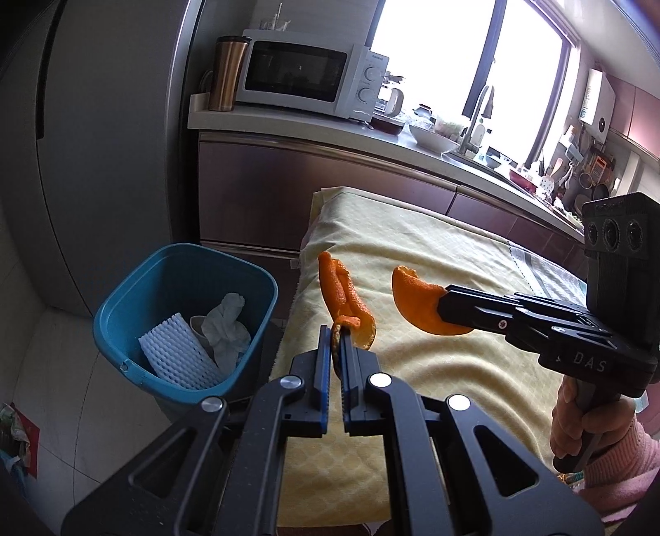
What's the extra depth of the yellow-clothed table seen at (x=432, y=371) beyond the long curled orange peel seen at (x=344, y=295)?
Options: 6.5cm | 11.3cm | 3.7cm
3.7cm
Which is further off, the copper tumbler seen at (x=227, y=71) or the spot at (x=473, y=119)?
Options: the copper tumbler seen at (x=227, y=71) | the spot at (x=473, y=119)
the spot at (x=473, y=119)
Work out which of the microwave seen at (x=309, y=73) and the spot at (x=440, y=233) is closer to the camera.
Options: the spot at (x=440, y=233) | the microwave seen at (x=309, y=73)
the spot at (x=440, y=233)
Taking 100cm as the threshold, is the counter seen at (x=288, y=119) beyond it from the camera?
Options: No | Yes
No
Give me the depth of the spot at (x=175, y=358).
Options: 14.5cm | 25.6cm
25.6cm
Any idea how far the counter seen at (x=288, y=119) is from the long curled orange peel seen at (x=344, y=295)?
Options: 83.9cm | 50.7cm
50.7cm
From the camera, how far is the spot at (x=259, y=148)?
Options: 53.1cm | 99.0cm | 28.4cm
53.1cm
At what distance from the camera does the spot at (x=278, y=283) appear?
Options: 40.0cm | 81.8cm | 167.5cm | 342.7cm
81.8cm
